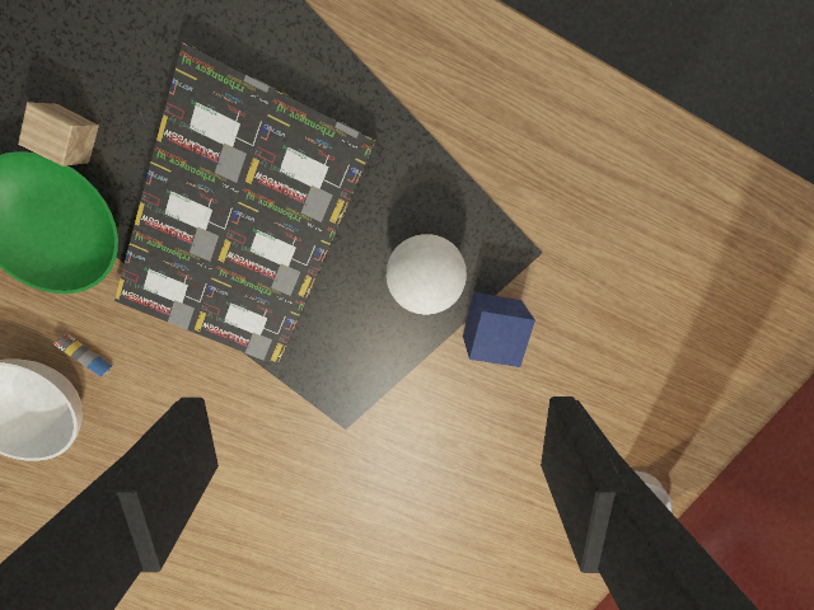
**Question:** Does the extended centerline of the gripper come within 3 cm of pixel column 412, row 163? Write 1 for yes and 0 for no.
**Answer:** 0

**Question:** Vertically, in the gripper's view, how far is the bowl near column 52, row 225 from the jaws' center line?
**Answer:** Up 0.1 cm.

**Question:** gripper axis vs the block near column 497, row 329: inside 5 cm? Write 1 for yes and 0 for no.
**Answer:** 0

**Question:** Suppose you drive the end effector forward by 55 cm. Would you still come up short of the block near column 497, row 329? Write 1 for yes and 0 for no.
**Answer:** 0

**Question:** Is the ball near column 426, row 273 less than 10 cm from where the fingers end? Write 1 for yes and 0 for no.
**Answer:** 0

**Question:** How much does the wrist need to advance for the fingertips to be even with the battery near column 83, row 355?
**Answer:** Around 26.3 cm.

